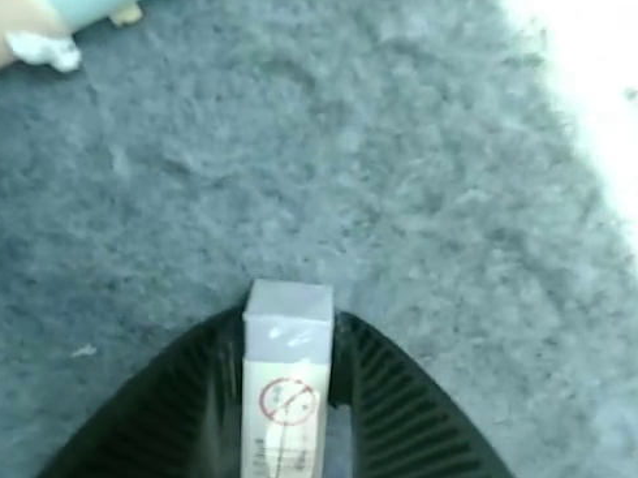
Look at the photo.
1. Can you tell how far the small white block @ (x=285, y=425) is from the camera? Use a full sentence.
In camera coordinates, the small white block @ (x=285, y=425) has a depth of 11.1cm.
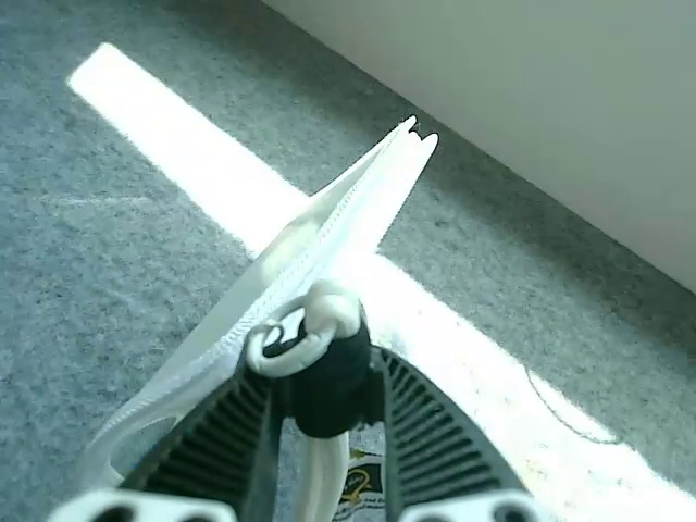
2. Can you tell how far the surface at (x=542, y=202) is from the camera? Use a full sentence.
In camera coordinates, the surface at (x=542, y=202) has a depth of 45.8cm.
